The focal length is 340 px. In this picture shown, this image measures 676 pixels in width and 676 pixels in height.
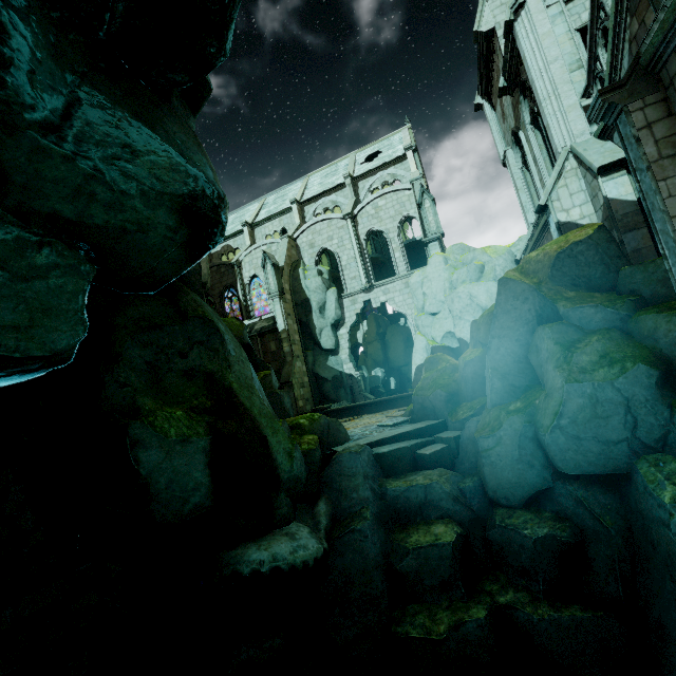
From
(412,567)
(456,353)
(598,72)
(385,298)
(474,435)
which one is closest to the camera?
(412,567)

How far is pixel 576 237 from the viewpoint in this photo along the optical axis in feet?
28.3

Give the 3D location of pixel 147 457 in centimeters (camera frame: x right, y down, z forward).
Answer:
(-299, 188, 530)

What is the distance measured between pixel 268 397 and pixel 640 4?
1308cm

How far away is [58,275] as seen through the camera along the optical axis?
4.94 meters

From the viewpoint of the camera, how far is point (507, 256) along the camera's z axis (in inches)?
690

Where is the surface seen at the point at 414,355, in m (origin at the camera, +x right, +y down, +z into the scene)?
(4.61, 1.05, 20.36)

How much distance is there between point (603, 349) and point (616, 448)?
1.89 m

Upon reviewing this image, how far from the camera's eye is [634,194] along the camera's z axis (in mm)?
9117

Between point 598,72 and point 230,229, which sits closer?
point 598,72

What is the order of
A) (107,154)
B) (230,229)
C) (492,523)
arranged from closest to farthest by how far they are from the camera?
(107,154), (492,523), (230,229)

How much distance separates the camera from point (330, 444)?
35.2 ft

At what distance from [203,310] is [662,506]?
952 centimetres

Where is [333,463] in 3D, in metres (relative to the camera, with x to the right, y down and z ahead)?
(-0.12, 3.21, 8.66)

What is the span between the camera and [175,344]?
7434 millimetres

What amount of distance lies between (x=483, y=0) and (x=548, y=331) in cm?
1644

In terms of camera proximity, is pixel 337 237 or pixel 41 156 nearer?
pixel 41 156

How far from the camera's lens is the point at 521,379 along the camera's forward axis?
850 cm

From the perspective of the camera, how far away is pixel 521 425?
748 cm

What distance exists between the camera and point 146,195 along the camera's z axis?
219 inches

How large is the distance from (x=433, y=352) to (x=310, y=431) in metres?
11.6

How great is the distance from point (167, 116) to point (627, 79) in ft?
27.2

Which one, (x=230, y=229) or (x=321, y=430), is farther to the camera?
(x=230, y=229)
